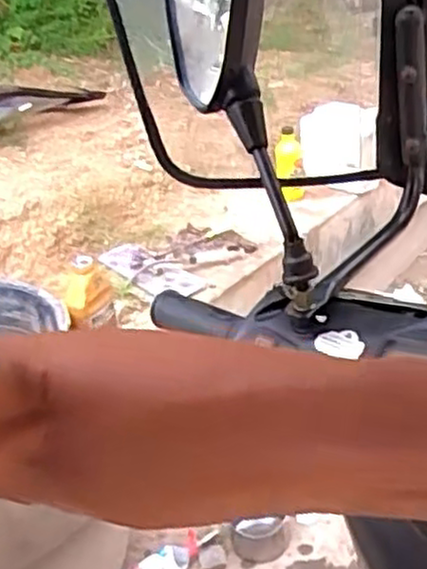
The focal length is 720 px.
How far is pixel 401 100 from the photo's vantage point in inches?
22.74

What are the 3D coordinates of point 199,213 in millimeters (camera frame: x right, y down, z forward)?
(-39, -205, 2082)

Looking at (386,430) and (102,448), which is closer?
(386,430)

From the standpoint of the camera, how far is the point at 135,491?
0.352 m

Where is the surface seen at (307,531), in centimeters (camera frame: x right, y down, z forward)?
(21.1, 53.5, 167.9)

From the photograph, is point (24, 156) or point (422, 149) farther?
point (24, 156)

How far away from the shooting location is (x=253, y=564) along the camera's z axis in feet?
5.359

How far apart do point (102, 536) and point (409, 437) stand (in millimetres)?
1491

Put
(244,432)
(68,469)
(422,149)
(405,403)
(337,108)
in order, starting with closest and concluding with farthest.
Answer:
(405,403) < (244,432) < (68,469) < (422,149) < (337,108)

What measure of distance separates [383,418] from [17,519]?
111.4 cm

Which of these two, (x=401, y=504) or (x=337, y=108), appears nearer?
(x=401, y=504)

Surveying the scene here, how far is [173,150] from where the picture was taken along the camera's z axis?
2.273 meters

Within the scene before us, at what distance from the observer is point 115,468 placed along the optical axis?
35.1cm

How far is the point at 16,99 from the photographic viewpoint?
2491 mm

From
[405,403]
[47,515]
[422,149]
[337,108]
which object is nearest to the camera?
[405,403]

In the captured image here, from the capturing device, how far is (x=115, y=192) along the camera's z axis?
200.7cm

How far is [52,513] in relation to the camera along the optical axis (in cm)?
134.2

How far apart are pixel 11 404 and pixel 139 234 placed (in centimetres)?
156.7

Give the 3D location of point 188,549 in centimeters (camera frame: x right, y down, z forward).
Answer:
(-4.9, 55.3, 164.3)

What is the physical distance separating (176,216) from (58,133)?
0.605 metres

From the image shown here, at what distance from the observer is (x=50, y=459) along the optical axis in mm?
375

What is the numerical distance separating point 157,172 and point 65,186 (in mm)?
271

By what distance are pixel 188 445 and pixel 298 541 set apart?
1.429 metres
